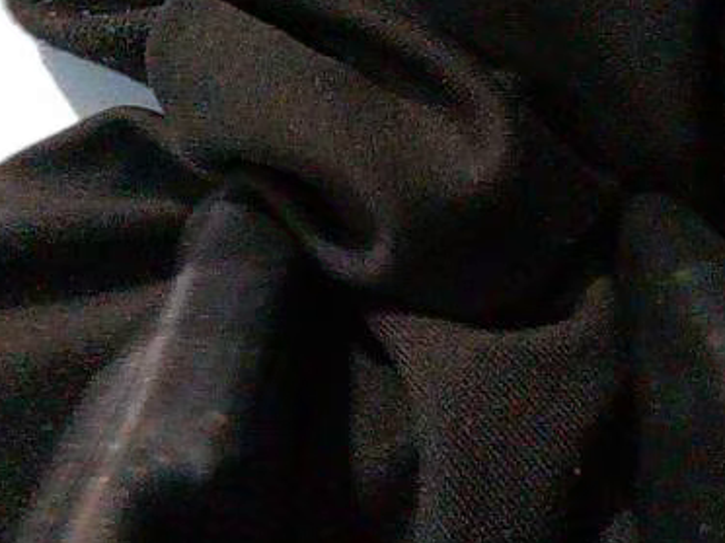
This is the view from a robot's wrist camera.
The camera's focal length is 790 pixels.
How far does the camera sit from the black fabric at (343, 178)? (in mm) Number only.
78
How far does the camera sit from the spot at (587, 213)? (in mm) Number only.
86
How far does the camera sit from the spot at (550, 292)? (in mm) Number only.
87
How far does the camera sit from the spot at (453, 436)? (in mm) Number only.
73
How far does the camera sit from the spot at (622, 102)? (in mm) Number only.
86
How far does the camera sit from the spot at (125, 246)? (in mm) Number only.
91
